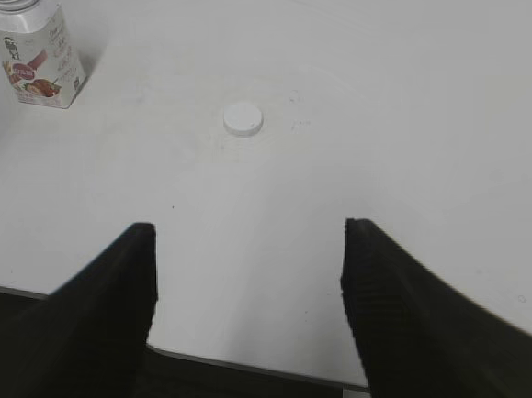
Operator: What left/right and up/down correction puts the bottle dead ahead of the jaws in millimetres? Use a full sentence.
Robot: For the TCP to aim directly at the bottle, the required in-plane correction is 165 mm to the left and 20 mm up.
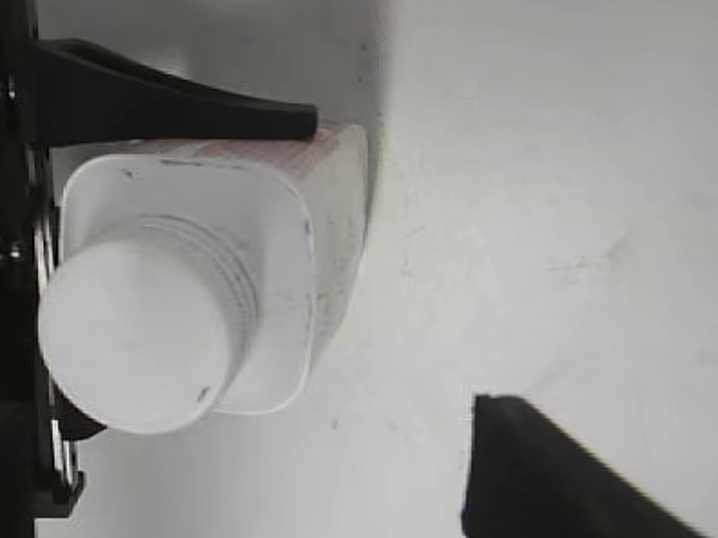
Operator: What left/right and up/down correction puts the bottle dead ahead of the jaws in millimetres? Use a full sentence.
Robot: For the TCP to aim directly at the bottle, the required in-plane correction is 9 mm to the left and 5 mm up.
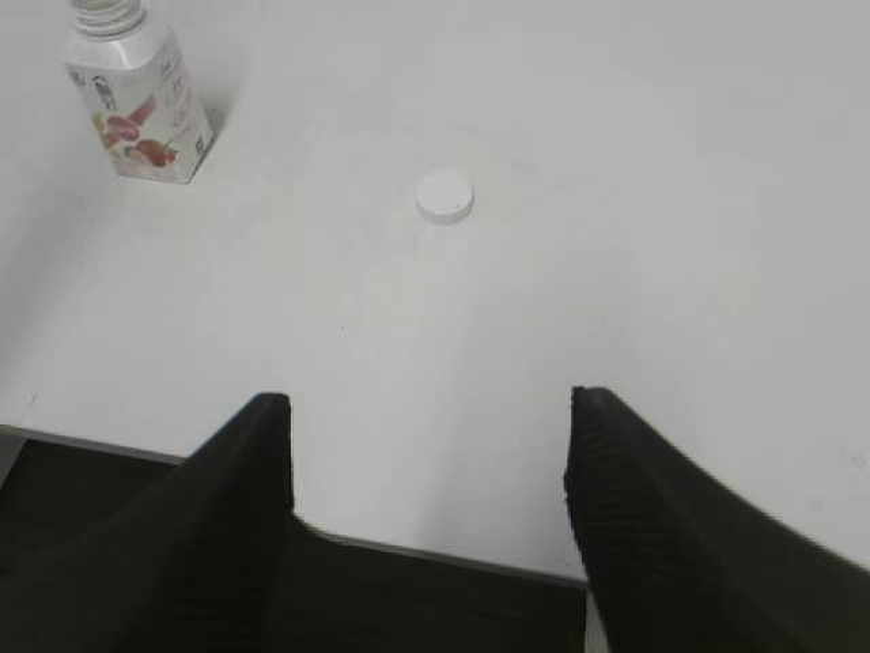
Operator: What left/right and up/down correction puts the bottle dead ahead of the jaws in millimetres? Use a full sentence.
Robot: For the TCP to aim directly at the bottle, the required in-plane correction is 145 mm to the left and 38 mm up.
